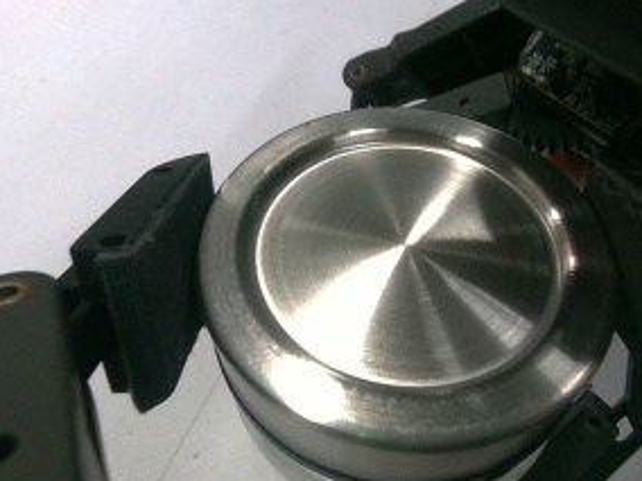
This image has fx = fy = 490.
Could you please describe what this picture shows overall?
A round container with a shiny, brushed metal top is seen from above on a pale surface. Black mechanical gripper parts surround it on the left and right, and part of a circuit board shows at the upper right.

From the camera's point of view, is the spot at pixel 236,319 or the spot at pixel 344,55 farther away?
the spot at pixel 344,55

What distance separates the spot at pixel 236,319 from the brushed metal lid seen at 408,260?
2.9 cm

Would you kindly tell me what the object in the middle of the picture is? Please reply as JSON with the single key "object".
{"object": "round container with a brushed metal lid"}

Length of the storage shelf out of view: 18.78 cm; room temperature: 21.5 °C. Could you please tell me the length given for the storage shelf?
18.78 cm

Compare the depth of the spot at pixel 134,165 and the brushed metal lid seen at 408,260. Which is farther?
the spot at pixel 134,165

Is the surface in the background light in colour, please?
Yes, the background surface is a pale, whitish colour.

Depth of the spot at pixel 500,193 from the viewer?
8.7 cm

